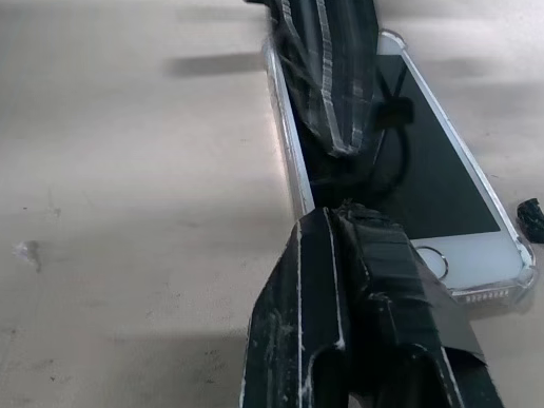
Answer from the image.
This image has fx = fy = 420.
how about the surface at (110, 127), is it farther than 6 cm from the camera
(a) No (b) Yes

(b) Yes

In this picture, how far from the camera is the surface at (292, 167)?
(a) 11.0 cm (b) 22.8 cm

(a) 11.0 cm

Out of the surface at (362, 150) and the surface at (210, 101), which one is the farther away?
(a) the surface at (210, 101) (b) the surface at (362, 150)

(a) the surface at (210, 101)

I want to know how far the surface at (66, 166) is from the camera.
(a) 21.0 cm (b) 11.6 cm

(b) 11.6 cm

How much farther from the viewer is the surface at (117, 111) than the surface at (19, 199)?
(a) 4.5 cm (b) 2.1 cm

(b) 2.1 cm

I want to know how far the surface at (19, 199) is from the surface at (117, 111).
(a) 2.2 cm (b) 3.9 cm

(b) 3.9 cm

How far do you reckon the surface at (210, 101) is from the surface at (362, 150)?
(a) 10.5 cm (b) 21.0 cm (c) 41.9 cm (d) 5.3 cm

(d) 5.3 cm

